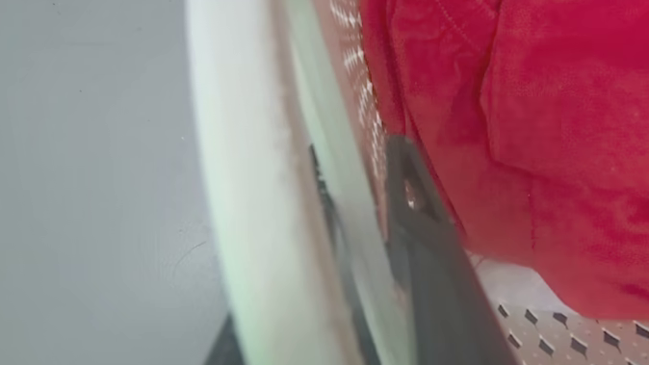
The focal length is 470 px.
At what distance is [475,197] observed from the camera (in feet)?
0.56

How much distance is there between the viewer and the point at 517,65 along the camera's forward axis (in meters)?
0.15

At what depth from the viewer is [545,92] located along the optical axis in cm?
14.9

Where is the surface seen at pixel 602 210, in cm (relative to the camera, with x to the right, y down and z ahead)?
(9.3, 1.0, 15.0)

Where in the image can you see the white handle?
(232,106)

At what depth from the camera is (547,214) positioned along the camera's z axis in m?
0.16

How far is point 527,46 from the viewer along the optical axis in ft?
0.49

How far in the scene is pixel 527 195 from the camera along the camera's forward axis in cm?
16.4

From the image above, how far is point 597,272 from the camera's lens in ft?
0.50

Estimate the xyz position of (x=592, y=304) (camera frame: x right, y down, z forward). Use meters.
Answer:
(0.093, 0.043, 0.160)

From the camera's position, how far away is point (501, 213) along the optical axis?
0.17 meters

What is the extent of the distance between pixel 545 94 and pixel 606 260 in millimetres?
59
